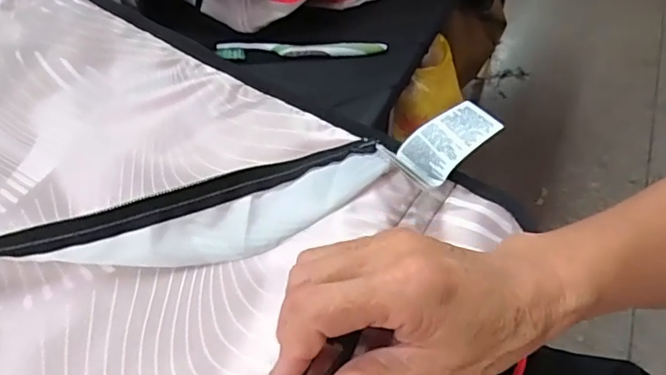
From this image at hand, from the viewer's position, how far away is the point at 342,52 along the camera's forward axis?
0.589 metres

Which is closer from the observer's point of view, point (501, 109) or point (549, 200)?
point (549, 200)

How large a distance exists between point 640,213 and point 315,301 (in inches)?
7.56

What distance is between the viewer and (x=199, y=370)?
250 millimetres

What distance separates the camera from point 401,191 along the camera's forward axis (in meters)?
0.358

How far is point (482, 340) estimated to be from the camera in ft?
0.739

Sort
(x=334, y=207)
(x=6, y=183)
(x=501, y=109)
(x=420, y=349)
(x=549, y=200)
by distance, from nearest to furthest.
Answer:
(x=420, y=349)
(x=334, y=207)
(x=6, y=183)
(x=549, y=200)
(x=501, y=109)

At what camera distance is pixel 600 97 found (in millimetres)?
1717

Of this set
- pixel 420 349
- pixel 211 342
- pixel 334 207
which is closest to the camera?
pixel 420 349

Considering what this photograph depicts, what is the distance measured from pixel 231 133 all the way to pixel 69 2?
0.197 meters

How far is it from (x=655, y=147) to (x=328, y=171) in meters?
1.592

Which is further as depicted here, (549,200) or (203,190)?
(549,200)

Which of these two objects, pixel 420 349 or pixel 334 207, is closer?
pixel 420 349

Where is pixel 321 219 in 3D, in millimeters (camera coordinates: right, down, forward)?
(-7, 20, 327)

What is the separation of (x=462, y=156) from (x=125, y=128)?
247 mm

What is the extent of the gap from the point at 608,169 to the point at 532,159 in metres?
0.201

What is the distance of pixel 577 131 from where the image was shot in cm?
164.3

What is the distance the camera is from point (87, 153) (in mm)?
393

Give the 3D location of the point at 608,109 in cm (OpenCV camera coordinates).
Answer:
(87.1, -24.5, 169.0)

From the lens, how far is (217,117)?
0.399 meters

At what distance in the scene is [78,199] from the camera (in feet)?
1.217

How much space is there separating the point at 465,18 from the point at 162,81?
88.5 centimetres

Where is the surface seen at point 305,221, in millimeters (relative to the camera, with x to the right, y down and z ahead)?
(-17, 21, 328)
